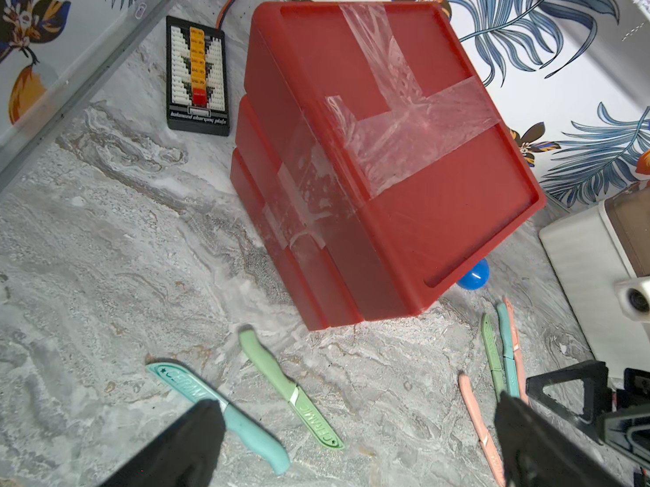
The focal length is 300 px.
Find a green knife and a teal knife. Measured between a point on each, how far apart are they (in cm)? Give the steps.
Green knife: pixel (258, 354), depth ≈ 31.9 cm
Teal knife: pixel (170, 372), depth ≈ 28.7 cm
Difference in the image plane ≈ 7.4 cm
Depth difference = 31.9 - 28.7 = 3.2 cm
Total distance = sqrt(difference in the image plane^2 + depth difference^2) = sqrt(7.4^2 + 3.2^2) = 8.1 cm
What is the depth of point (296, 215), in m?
0.25
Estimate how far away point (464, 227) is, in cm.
21.5
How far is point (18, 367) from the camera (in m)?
0.25
